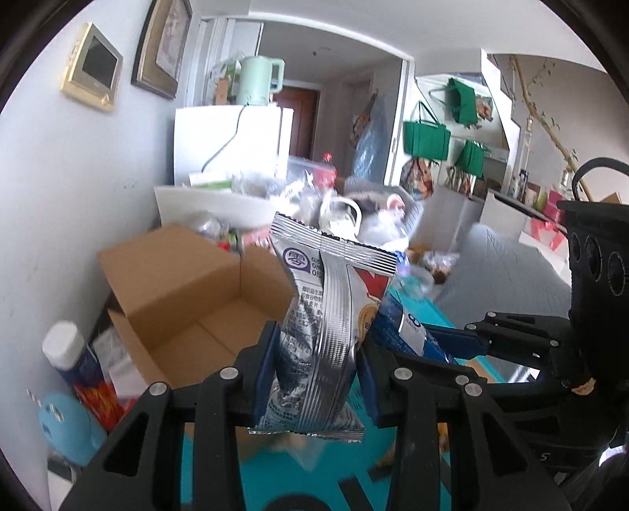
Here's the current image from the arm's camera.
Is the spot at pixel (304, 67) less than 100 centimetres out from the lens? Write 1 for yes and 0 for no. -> 0
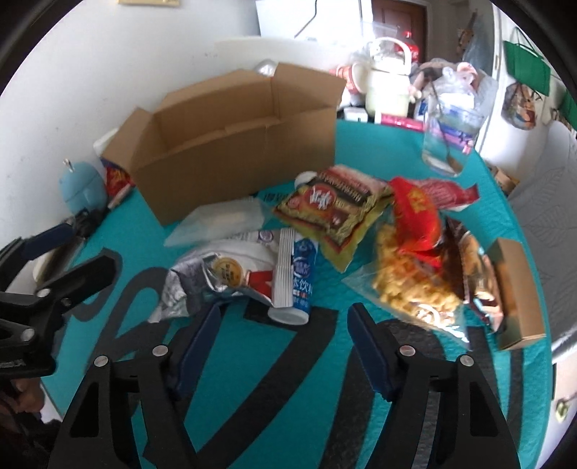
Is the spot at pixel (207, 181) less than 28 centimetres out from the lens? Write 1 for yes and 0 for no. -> 1
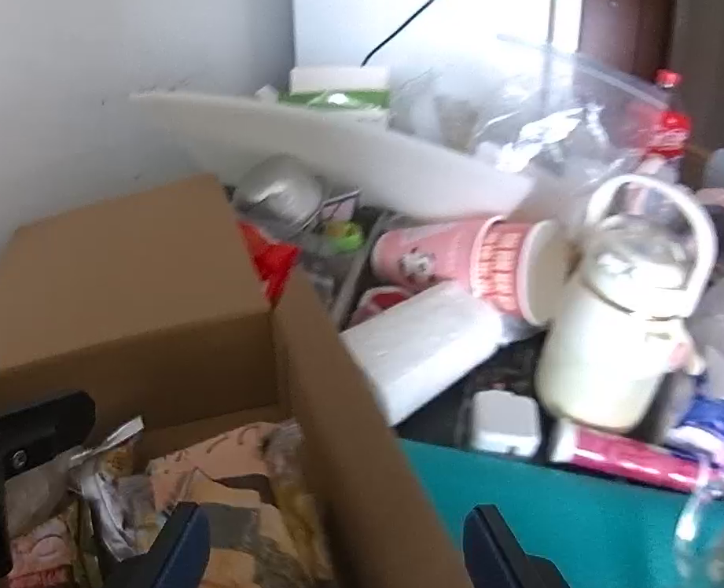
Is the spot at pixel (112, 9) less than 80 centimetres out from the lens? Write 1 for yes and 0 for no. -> 1
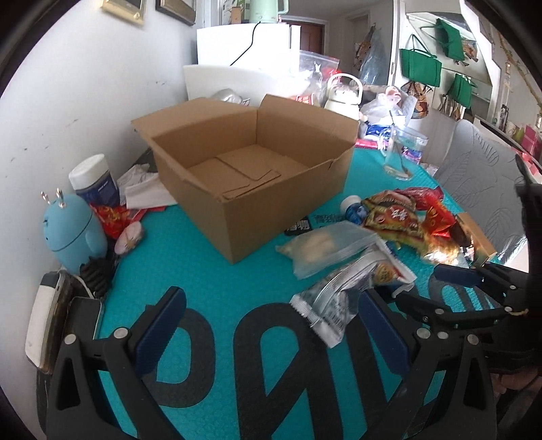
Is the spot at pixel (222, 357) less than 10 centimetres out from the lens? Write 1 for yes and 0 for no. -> 0
